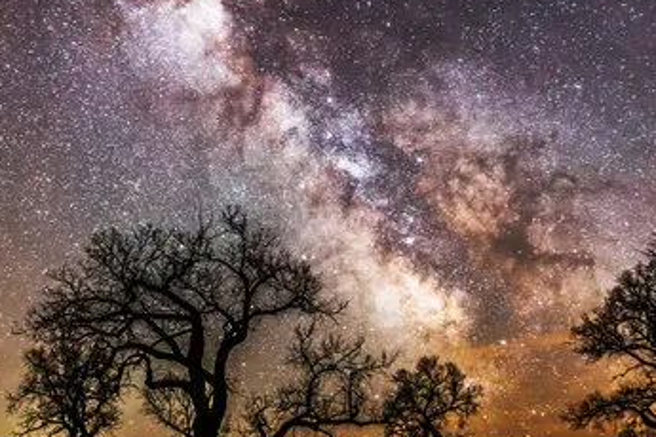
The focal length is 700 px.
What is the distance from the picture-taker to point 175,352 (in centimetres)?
2147

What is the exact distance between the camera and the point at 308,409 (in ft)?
78.4

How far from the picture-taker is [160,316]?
21.7 metres

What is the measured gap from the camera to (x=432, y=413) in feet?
129

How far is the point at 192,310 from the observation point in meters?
21.7

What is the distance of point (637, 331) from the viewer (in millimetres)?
21366

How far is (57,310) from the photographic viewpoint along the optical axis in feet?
66.9

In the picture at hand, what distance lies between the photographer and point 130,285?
2135cm
